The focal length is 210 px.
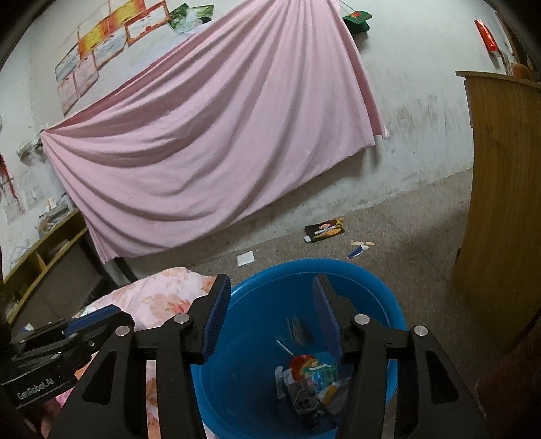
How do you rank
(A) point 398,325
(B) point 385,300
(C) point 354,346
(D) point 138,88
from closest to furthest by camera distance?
(C) point 354,346 < (A) point 398,325 < (B) point 385,300 < (D) point 138,88

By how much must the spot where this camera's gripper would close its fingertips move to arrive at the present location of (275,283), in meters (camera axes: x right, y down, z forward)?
(0.010, 0.055, 0.187)

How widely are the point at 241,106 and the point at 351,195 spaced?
0.769m

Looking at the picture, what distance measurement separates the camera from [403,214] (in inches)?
38.98

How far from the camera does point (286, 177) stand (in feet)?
3.217

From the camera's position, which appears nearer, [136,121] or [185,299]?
[185,299]

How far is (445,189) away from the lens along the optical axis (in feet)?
3.284

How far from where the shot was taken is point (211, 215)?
1027 mm

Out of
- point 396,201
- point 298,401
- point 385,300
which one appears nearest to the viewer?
point 385,300

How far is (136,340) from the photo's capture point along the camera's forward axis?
6.2 centimetres

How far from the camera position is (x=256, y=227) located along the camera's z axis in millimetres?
1197

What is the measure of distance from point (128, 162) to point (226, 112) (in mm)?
585

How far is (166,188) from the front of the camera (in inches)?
38.29

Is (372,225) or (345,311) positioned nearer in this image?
(345,311)

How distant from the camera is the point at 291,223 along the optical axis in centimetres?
119.8

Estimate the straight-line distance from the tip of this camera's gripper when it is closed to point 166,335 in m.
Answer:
0.075

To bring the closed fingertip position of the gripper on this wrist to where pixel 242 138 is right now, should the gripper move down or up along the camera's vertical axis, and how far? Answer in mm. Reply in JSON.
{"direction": "up", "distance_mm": 441}

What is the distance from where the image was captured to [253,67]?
0.756 meters

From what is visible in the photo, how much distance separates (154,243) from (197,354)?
1158mm

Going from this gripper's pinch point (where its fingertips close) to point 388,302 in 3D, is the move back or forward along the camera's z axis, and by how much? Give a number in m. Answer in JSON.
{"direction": "forward", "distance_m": 0.067}

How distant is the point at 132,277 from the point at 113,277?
0.246 m

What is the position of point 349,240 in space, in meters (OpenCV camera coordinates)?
(0.410, 0.080, 1.002)

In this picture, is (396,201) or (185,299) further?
(396,201)

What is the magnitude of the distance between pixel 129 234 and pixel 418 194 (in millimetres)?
1780

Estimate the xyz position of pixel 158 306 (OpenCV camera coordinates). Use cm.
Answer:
(-17.0, 12.6, 27.2)

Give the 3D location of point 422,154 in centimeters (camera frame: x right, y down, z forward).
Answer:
(98.7, -45.7, 100.8)

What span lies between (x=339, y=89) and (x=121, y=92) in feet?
3.599
